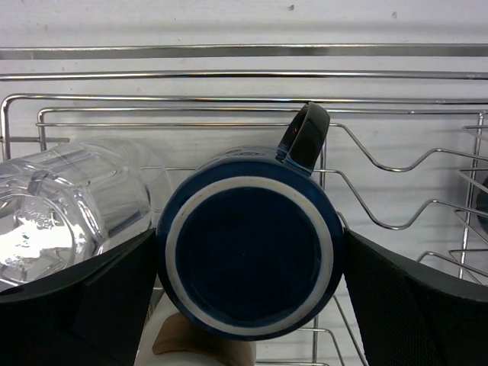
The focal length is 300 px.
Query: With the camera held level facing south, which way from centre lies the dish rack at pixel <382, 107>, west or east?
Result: west
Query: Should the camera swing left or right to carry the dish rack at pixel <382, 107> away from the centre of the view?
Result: left
